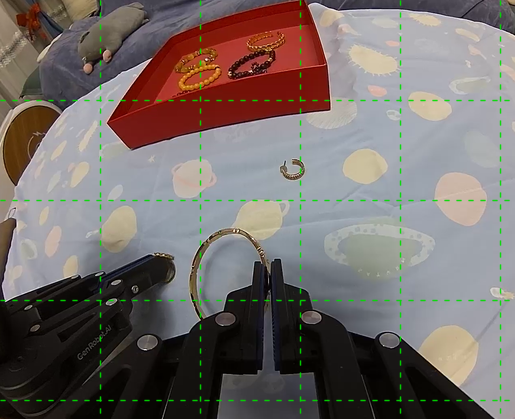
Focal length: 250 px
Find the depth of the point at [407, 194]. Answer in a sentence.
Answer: It's 153 millimetres away.
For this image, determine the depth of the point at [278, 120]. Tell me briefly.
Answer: 221 millimetres or so.
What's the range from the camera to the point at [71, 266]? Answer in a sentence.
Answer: The depth is 221 millimetres.
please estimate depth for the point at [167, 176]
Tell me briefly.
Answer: Looks like 231 millimetres.
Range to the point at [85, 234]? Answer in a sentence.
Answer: Its depth is about 234 millimetres.
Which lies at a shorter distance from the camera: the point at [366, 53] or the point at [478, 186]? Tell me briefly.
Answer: Going with the point at [478, 186].
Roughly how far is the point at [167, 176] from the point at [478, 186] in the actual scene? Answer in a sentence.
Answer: I'd say 273 millimetres.
